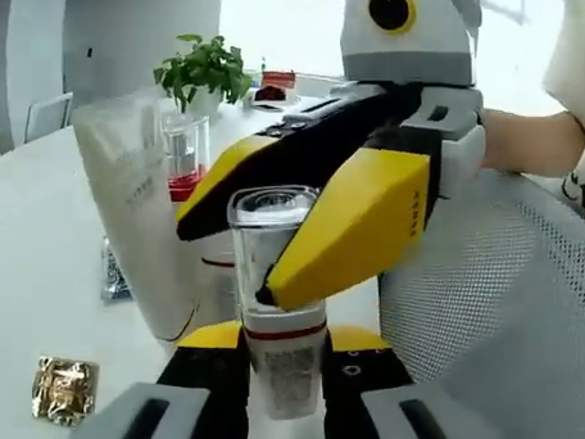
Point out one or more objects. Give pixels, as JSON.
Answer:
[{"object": "small gold foil sachet", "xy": [64, 389]}]

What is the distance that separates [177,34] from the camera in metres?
1.963

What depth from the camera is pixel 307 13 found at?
1.866 metres

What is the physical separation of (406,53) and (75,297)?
34.0 cm

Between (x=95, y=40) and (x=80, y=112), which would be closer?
(x=80, y=112)

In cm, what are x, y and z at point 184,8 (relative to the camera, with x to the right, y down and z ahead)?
(-101.9, -197.5, 182.6)

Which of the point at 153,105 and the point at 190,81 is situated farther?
the point at 190,81

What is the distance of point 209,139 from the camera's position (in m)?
0.679

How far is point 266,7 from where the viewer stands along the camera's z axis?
1852mm

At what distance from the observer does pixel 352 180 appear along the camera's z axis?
0.062m

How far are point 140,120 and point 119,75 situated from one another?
306.6 cm

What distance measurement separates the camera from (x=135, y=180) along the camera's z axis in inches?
4.30

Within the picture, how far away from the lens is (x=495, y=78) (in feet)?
5.832

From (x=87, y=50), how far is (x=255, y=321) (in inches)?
138.57

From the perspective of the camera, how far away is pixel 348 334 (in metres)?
0.098

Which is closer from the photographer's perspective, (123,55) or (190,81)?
(190,81)

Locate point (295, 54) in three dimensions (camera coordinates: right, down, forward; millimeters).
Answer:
(37, -1449, 2077)

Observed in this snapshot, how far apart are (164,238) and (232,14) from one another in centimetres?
260.0
